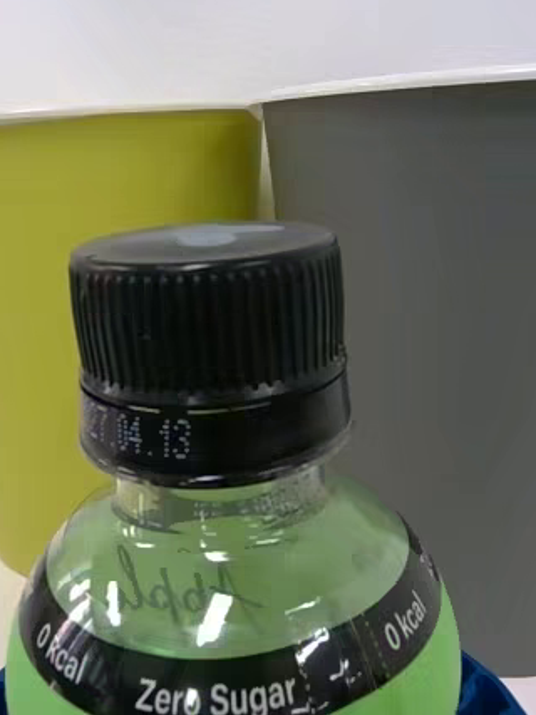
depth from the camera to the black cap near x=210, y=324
It's roughly 75 millimetres from the lens.
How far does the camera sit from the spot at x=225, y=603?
It's 79 millimetres away.
